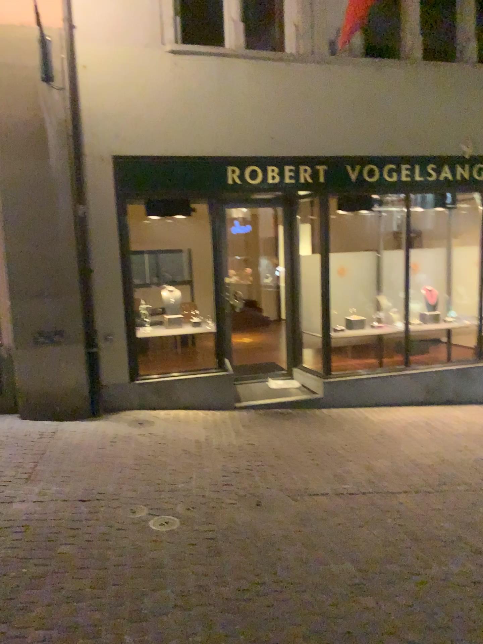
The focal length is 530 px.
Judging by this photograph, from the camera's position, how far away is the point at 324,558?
3090 mm

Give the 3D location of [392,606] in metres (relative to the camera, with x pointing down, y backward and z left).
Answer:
(1.45, -2.67, -0.76)

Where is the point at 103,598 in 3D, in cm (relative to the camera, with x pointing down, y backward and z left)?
(138, -260, 67)

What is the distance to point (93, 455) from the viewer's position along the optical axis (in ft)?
14.9

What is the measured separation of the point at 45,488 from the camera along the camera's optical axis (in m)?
3.86

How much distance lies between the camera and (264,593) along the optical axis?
2719mm

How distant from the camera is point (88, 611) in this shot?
2496 millimetres

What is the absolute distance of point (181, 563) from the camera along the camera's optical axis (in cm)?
296

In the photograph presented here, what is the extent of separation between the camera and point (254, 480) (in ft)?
13.8

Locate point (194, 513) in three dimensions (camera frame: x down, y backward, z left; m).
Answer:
(1.33, -3.60, 0.31)

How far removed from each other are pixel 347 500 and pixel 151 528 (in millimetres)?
1447

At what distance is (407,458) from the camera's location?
190 inches

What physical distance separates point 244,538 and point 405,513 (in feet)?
3.98

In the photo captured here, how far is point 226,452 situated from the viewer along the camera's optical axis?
4.80m
